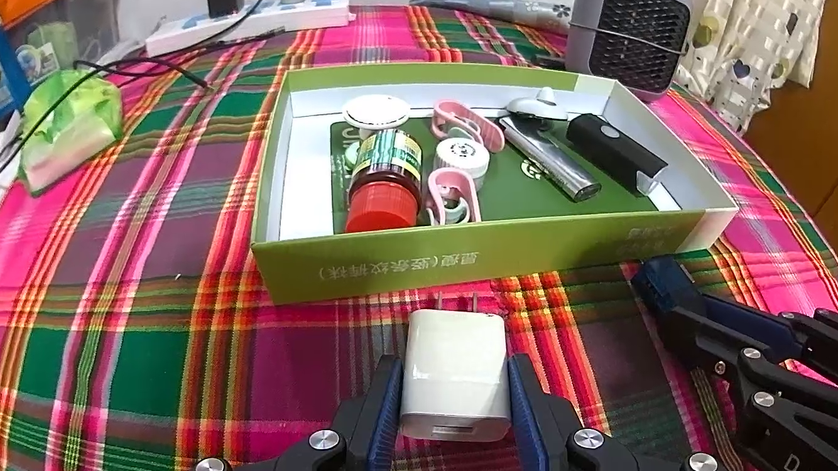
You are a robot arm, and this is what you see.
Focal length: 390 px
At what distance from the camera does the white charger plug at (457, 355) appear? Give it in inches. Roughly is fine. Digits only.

4

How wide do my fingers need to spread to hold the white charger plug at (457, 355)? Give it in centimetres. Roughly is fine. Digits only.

3

